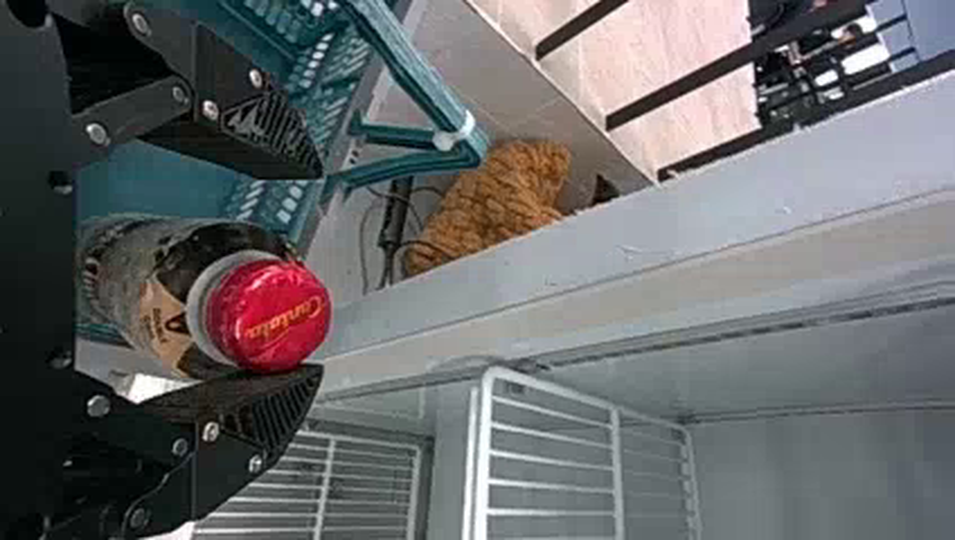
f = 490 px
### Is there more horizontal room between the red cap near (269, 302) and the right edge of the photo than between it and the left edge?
Yes

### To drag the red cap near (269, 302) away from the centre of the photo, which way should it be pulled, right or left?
Left

